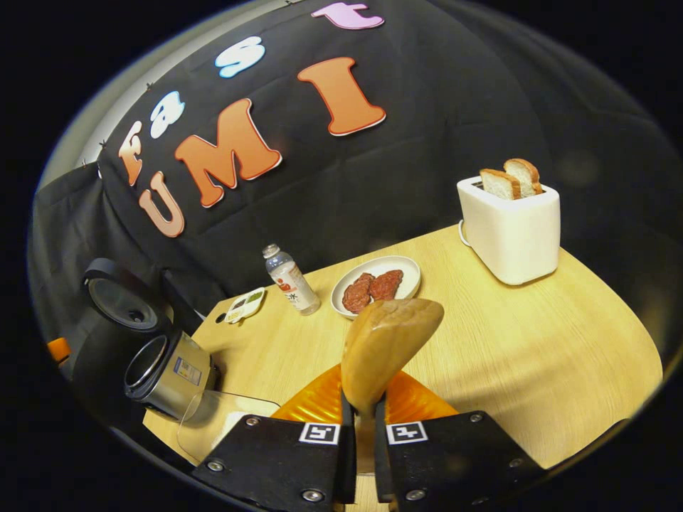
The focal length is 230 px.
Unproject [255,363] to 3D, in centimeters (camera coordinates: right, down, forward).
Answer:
(-20.1, 27.3, 44.2)

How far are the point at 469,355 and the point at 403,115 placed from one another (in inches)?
25.09

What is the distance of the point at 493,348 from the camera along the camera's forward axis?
235 millimetres

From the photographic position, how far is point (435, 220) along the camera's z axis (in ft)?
2.103

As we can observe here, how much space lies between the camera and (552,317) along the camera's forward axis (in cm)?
20.9

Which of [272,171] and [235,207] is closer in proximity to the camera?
[272,171]

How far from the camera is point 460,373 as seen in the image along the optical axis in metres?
0.229

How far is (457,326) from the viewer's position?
30.6cm

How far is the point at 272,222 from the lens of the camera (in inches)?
28.66

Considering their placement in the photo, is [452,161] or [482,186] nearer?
[482,186]

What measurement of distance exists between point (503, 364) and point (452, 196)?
0.541m

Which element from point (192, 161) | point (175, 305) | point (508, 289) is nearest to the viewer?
point (508, 289)

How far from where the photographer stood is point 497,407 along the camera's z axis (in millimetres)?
156

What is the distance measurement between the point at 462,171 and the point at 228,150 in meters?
0.720

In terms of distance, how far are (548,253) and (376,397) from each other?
359 millimetres

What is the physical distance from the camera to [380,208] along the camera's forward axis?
2.138 feet

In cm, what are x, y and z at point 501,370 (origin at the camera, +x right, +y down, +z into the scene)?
(19.6, 16.3, 19.8)
